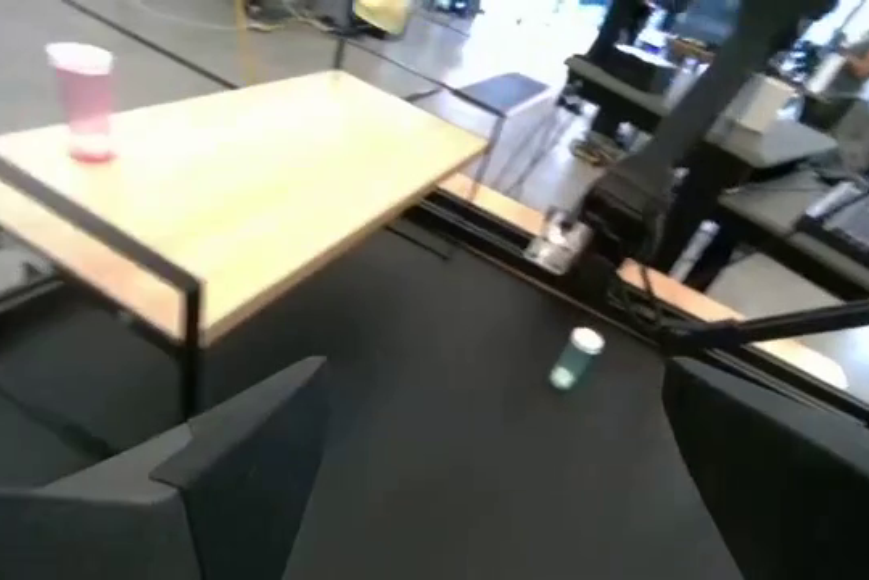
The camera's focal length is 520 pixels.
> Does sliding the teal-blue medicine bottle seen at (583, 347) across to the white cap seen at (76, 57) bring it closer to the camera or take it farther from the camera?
closer
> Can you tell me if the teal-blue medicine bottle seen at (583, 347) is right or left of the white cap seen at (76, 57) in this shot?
right
